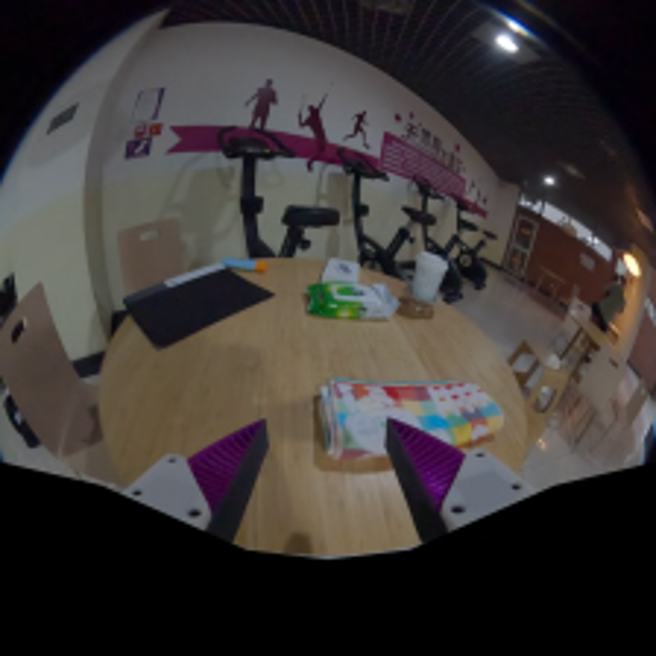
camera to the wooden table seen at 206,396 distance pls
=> about 327 millimeters
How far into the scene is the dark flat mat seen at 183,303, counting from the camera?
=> about 509 millimeters
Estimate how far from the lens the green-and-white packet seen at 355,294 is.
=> about 602 millimeters
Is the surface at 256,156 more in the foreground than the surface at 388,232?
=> yes
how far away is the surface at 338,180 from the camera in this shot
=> about 2292 millimeters
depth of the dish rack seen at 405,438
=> no dish rack in this image
